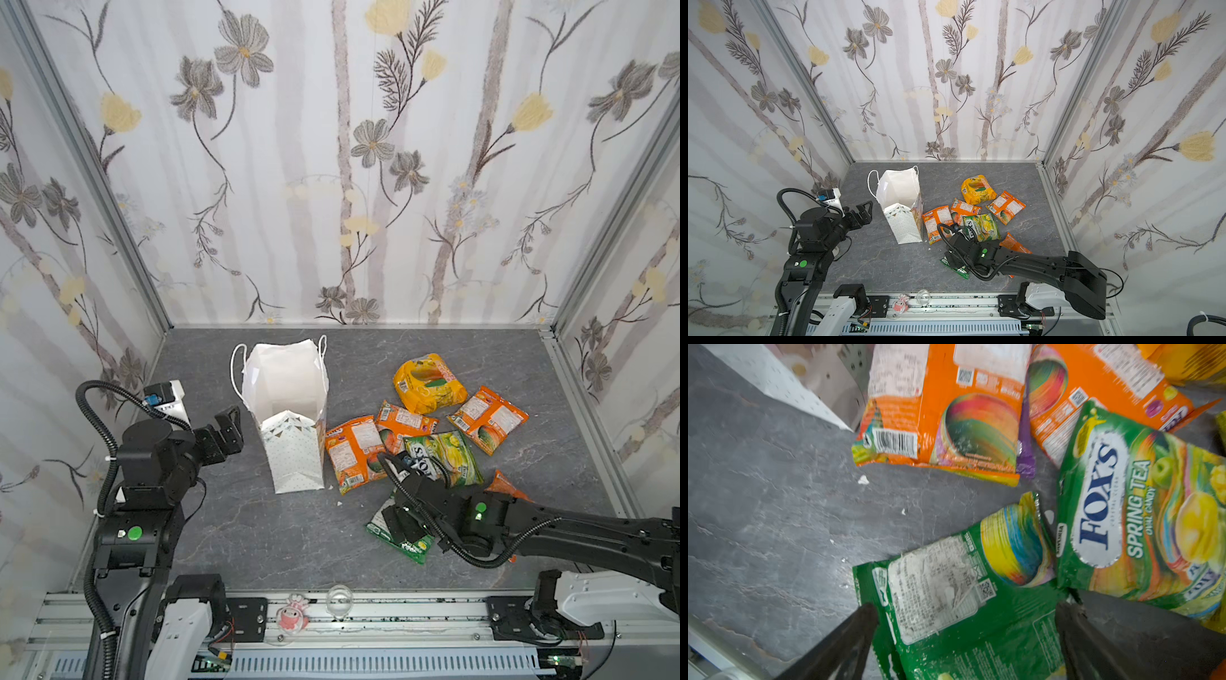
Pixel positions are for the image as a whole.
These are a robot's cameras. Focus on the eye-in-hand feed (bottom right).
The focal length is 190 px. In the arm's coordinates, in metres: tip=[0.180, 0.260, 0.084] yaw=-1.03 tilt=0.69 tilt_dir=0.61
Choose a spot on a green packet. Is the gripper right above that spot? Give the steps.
Green packet: pixel (950, 597)
Spot straight below the gripper: (965, 593)
Error right in the picture ≈ -0.011 m
Error up in the picture ≈ -0.001 m
Picture right, in the arm's axes = (cos(yaw), sin(yaw)) = (cos(-1.03), sin(-1.03)) = (0.515, -0.857)
Picture up, in the arm's axes = (-sin(yaw), cos(yaw)) = (0.857, 0.515)
Move = error right × picture right + error up × picture up = -0.011 × (0.515, -0.857) + (-0.001) × (0.857, 0.515) = (-0.007, 0.009) m
Target = tip + move = (0.180, 0.260) + (-0.007, 0.009) = (0.173, 0.269) m
Distance to move = √((-0.007)² + 0.009²) = 0.011 m
Lined up (within 0.02 m)? 0.011 < 0.02, so yes
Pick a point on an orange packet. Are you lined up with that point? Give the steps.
Orange packet: pixel (944, 410)
Spot straight below the gripper: (965, 593)
Error right in the picture ≈ -0.014 m
Error up in the picture ≈ 0.122 m
Picture right, in the arm's axes = (cos(yaw), sin(yaw)) = (cos(-1.03), sin(-1.03)) = (0.515, -0.857)
Picture up, in the arm's axes = (-sin(yaw), cos(yaw)) = (0.857, 0.515)
Move = error right × picture right + error up × picture up = -0.014 × (0.515, -0.857) + 0.122 × (0.857, 0.515) = (0.097, 0.075) m
Target = tip + move = (0.180, 0.260) + (0.097, 0.075) = (0.277, 0.335) m
Distance to move = √(0.097² + 0.075²) = 0.123 m
Lined up (within 0.02 m)? 0.123 ≥ 0.02, so no
